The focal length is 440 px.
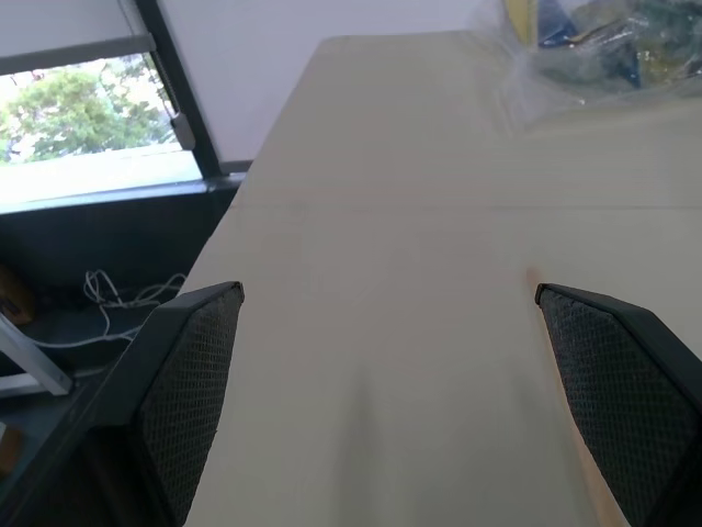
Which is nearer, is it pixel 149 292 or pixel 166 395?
pixel 166 395

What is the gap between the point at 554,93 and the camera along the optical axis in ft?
1.28

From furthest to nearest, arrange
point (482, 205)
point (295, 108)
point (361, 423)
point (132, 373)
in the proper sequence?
point (295, 108) → point (482, 205) → point (361, 423) → point (132, 373)

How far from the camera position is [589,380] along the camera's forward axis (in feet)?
0.27

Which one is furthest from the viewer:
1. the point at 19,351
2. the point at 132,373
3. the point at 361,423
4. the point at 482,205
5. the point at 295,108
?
the point at 19,351

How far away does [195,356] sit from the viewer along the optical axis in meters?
0.07

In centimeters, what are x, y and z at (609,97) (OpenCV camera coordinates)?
(22.5, -14.6, 37.3)

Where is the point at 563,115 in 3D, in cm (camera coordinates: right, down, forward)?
(18.8, -13.2, 38.1)

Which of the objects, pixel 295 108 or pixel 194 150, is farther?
pixel 194 150

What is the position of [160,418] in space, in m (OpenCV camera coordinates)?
(-0.027, 0.022, 0.061)

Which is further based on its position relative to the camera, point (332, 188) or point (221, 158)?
point (221, 158)

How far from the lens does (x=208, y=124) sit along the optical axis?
0.95m

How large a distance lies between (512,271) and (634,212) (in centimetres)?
10.4

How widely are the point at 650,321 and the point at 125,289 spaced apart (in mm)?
1074

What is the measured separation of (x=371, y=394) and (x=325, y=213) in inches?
6.33

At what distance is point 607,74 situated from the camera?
0.38 meters

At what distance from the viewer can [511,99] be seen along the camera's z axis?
41.5 centimetres

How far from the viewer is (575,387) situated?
0.09 metres

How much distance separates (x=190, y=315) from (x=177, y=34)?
93.8 cm

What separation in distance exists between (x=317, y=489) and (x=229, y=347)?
0.11m

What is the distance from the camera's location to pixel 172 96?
0.91 metres

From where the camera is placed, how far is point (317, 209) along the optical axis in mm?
337

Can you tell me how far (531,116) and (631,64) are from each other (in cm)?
9.9
